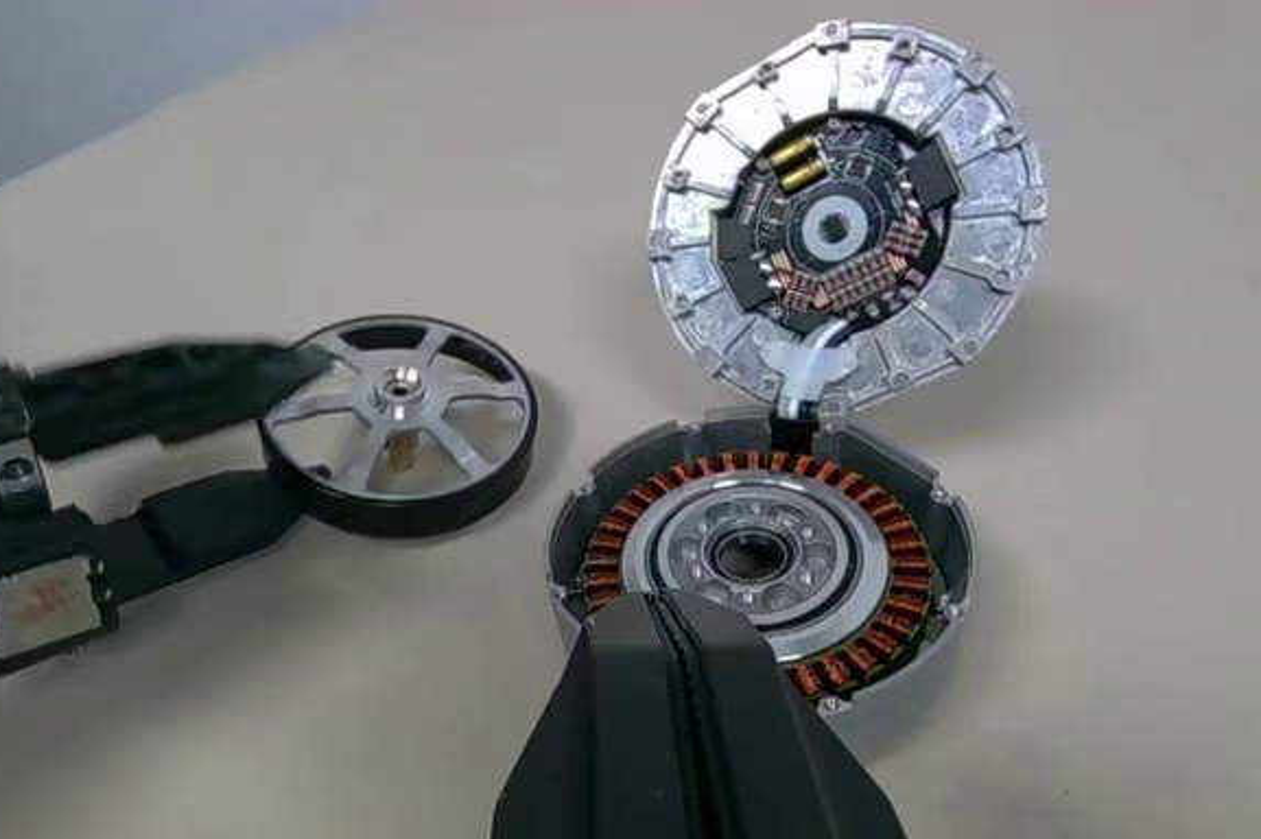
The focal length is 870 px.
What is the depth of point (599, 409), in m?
0.277
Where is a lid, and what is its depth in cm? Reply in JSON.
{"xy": [851, 197], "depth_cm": 21.1}
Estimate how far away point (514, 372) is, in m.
0.271
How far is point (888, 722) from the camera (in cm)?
18.8
